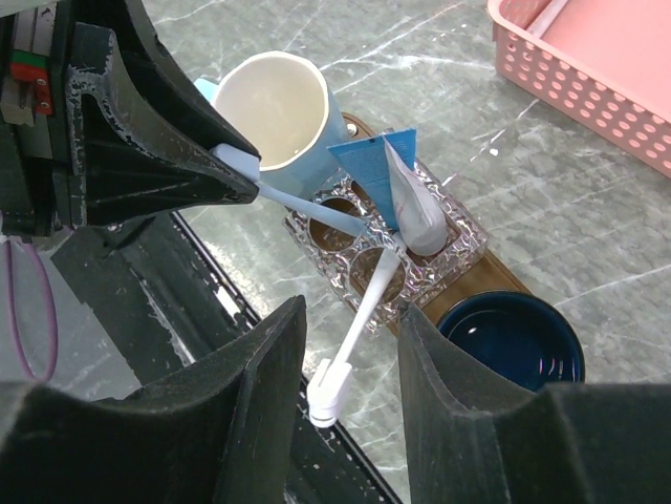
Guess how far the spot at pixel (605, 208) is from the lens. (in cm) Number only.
35.8
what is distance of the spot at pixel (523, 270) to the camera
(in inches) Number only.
14.5
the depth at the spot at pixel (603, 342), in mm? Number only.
343
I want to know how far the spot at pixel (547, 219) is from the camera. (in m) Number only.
0.369
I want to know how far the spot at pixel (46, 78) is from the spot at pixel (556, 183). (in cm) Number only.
36.0
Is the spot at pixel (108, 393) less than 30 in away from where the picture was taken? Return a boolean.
True
